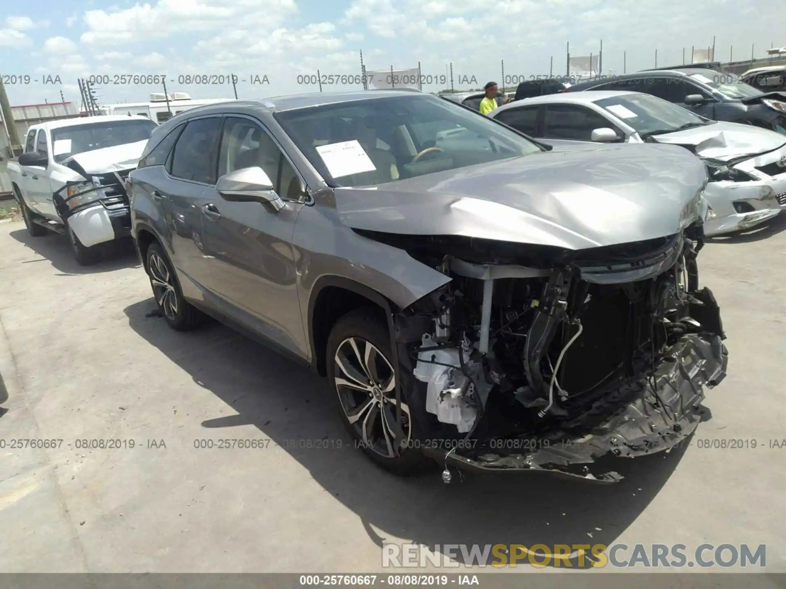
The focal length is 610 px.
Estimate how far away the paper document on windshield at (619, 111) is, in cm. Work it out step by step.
Edge pixels: (606, 107), (637, 116)
True size ~ 39.1 cm
Apparent size = sqrt((637 - 606)**2 + (116 - 107)**2) = 32 px
Depth = focal length * true size / apparent size = 610 * 39.1 / 32 = 745.3 cm
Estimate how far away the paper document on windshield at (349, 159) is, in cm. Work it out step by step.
Edge pixels: (315, 148), (375, 169)
True size ~ 34.9 cm
Apparent size = sqrt((375 - 315)**2 + (169 - 148)**2) = 64 px
Depth = focal length * true size / apparent size = 610 * 34.9 / 64 = 332.6 cm
